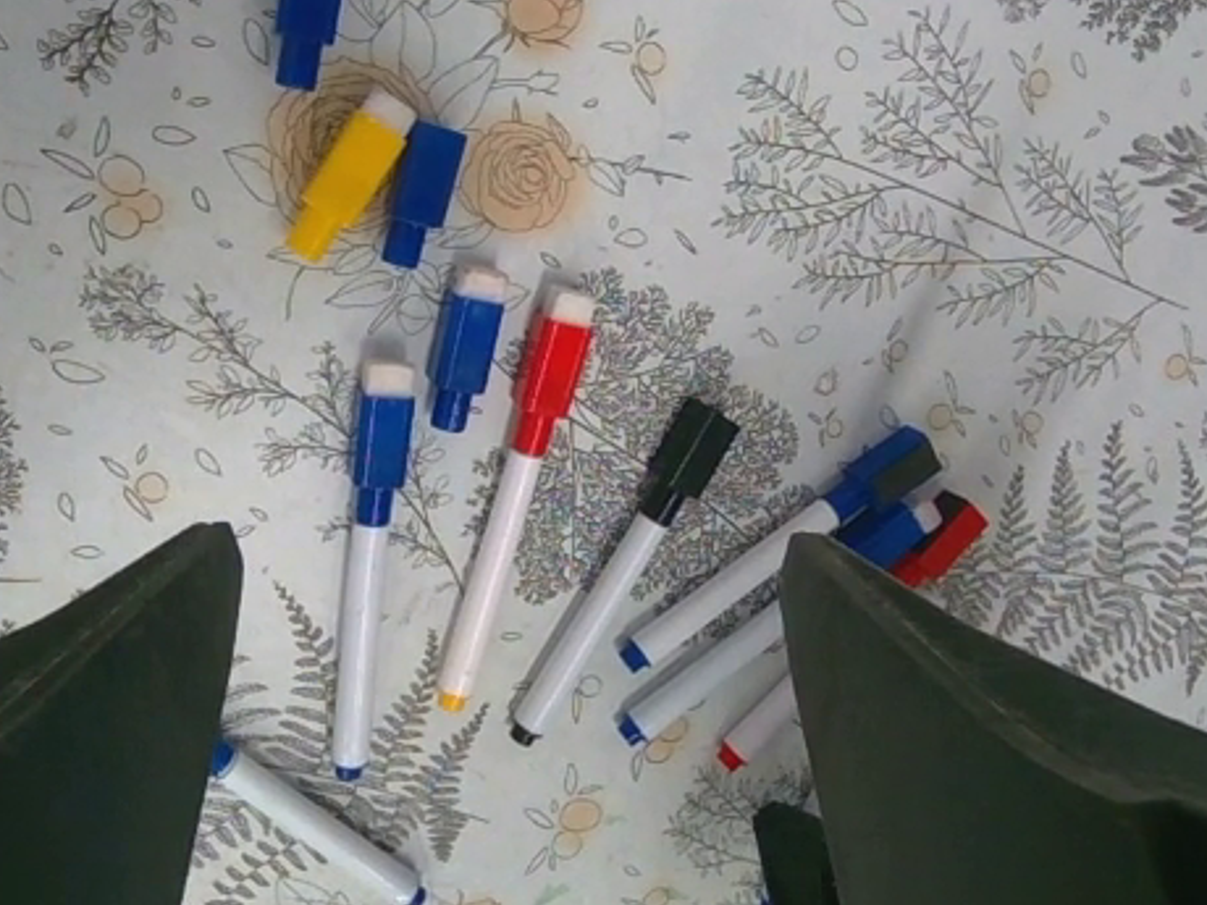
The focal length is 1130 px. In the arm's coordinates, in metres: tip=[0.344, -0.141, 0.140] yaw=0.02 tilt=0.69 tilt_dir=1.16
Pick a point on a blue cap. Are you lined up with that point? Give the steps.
Blue cap: at (439, 145)
Going straight down, the gripper lands at: (345, 358)
Error right in the picture ≈ 0.021 m
Error up in the picture ≈ 0.050 m
Picture right, in the arm's axes = (cos(yaw), sin(yaw)) = (cos(0.02), sin(0.02)) = (1.000, 0.020)
Picture up, in the arm's axes = (-sin(yaw), cos(yaw)) = (-0.020, 1.000)
Move = error right × picture right + error up × picture up = 0.021 × (1.000, 0.020) + 0.050 × (-0.020, 1.000) = (0.020, 0.050) m
New position = tip + move = (0.344, -0.141) + (0.020, 0.050) = (0.364, -0.091) m
Length of the move = √(0.020² + 0.050²) = 0.054 m
Lined up (within 0.02 m)? 0.054 ≥ 0.02, so no
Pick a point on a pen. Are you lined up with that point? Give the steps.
Pen: at (554, 360)
Going straight down, the gripper lands at: (345, 358)
Error right in the picture ≈ 0.049 m
Error up in the picture ≈ -0.002 m
Picture right, in the arm's axes = (cos(yaw), sin(yaw)) = (cos(0.02), sin(0.02)) = (1.000, 0.020)
Picture up, in the arm's axes = (-sin(yaw), cos(yaw)) = (-0.020, 1.000)
Move = error right × picture right + error up × picture up = 0.049 × (1.000, 0.020) + (-0.002) × (-0.020, 1.000) = (0.049, -0.001) m
New position = tip + move = (0.344, -0.141) + (0.049, -0.001) = (0.393, -0.142) m
Length of the move = √(0.049² + (-0.001)²) = 0.049 m
Lined up (within 0.02 m)? 0.049 ≥ 0.02, so no
